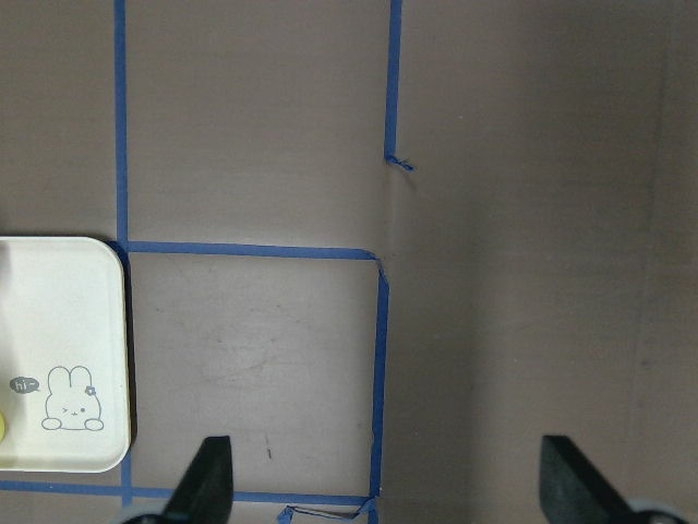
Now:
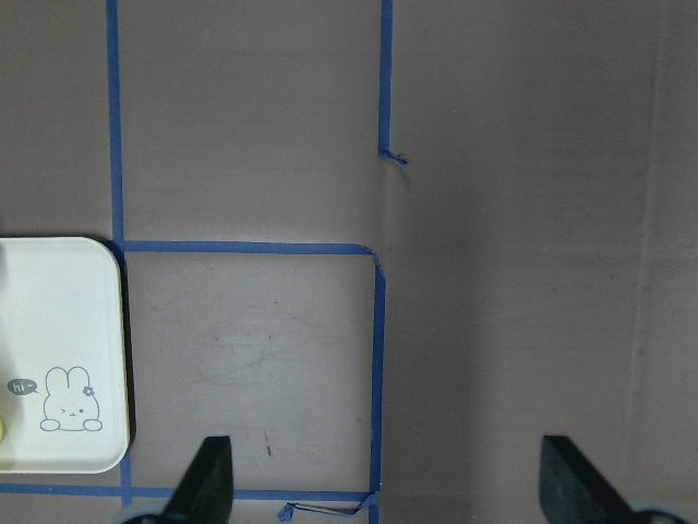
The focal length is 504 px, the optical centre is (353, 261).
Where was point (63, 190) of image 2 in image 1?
[68, 190]
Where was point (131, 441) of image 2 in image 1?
[132, 441]
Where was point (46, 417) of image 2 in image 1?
[47, 416]
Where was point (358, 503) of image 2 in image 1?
[357, 508]
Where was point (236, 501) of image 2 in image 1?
[235, 503]
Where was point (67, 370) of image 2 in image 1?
[69, 369]
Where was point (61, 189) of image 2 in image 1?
[66, 189]
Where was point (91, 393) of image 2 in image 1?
[92, 393]
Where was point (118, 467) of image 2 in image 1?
[119, 467]
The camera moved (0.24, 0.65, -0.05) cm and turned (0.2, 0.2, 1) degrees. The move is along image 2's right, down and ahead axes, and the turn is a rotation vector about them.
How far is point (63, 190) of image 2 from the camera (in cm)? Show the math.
Match in image 1: (68, 190)
Lens distortion: small
With the camera's turn undone = (68, 190) rotated by (-0.2, -0.2, -1) degrees = (65, 197)
Parallax in y = 197 - 190 = 7 px, too small to triangulate
Depth: about 45.5 cm
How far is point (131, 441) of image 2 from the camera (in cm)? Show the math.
Match in image 1: (132, 441)
Lens distortion: small
With the camera's turn undone = (132, 441) rotated by (-0.2, -0.2, -1) degrees = (133, 447)
Parallax in y = 447 - 441 = 6 px, too small to triangulate
Depth: about 48.2 cm
